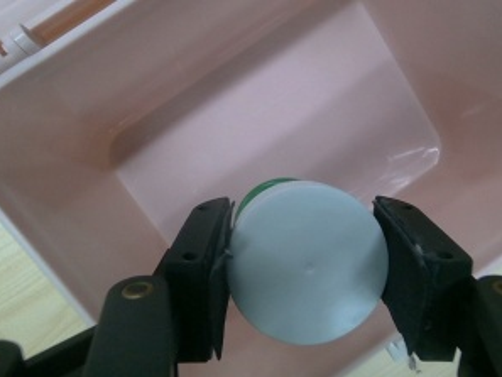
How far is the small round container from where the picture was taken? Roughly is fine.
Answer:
90 mm
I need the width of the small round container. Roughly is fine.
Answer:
39 mm
